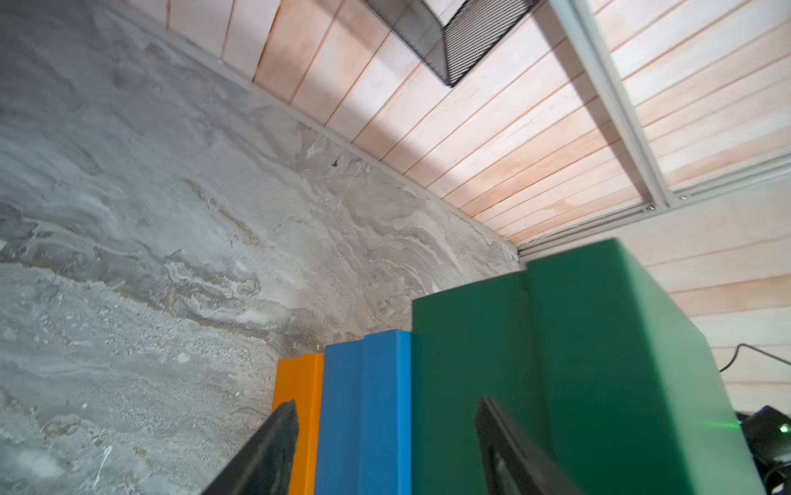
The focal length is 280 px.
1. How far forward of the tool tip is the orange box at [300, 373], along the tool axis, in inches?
5.7
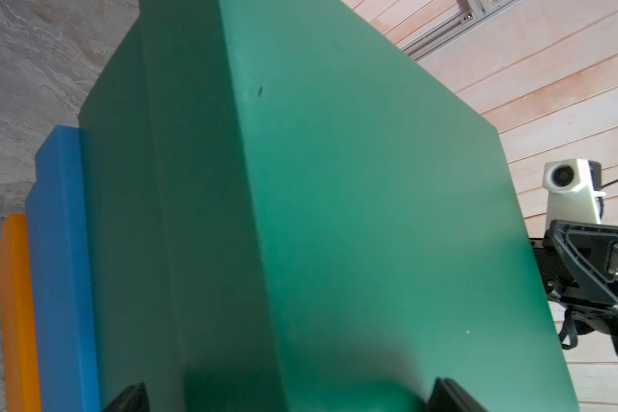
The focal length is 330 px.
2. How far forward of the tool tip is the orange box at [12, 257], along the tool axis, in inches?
5.0
